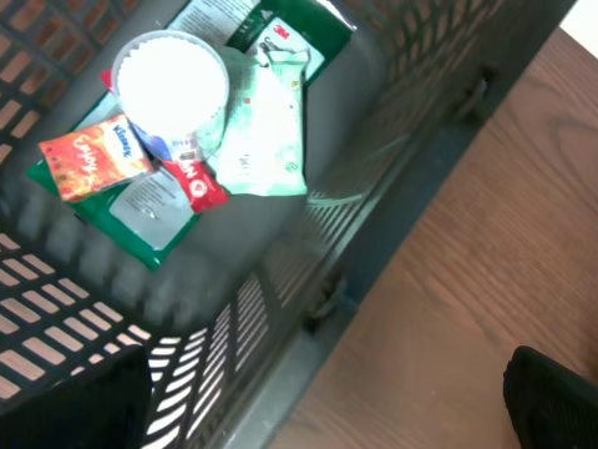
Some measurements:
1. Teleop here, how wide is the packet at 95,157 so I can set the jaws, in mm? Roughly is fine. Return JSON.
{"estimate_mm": 70}
